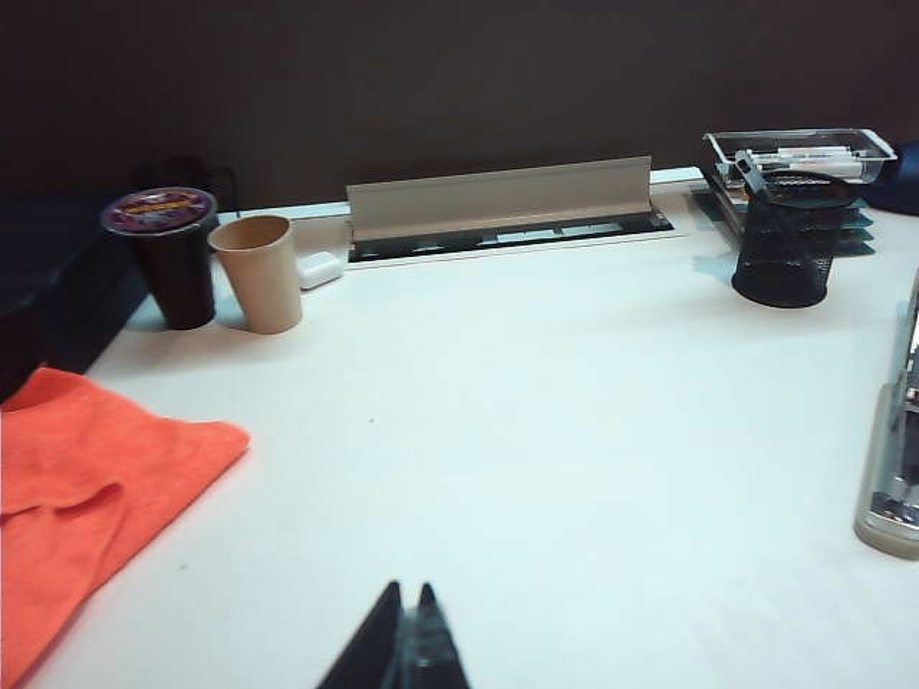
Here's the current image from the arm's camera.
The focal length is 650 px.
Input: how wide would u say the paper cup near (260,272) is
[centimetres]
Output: 6.1 centimetres
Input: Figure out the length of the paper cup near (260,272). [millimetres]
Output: 112 millimetres
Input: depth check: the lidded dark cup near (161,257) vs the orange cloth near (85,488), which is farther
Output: the lidded dark cup
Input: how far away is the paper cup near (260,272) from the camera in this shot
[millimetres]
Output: 575 millimetres
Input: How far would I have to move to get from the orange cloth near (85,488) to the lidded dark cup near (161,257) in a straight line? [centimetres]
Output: 21.7 centimetres
